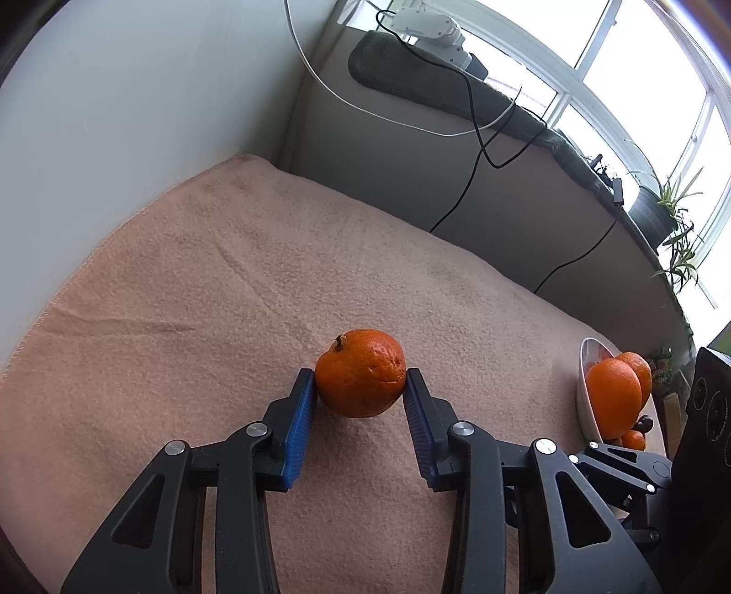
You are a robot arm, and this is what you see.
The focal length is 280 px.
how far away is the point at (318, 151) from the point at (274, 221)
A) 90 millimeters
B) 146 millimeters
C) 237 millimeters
C
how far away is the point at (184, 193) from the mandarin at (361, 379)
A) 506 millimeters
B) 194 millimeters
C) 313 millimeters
B
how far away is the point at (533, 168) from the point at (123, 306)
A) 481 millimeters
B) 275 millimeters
A
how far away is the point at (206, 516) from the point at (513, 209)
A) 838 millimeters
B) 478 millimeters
B
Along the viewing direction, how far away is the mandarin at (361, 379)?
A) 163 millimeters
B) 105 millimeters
B
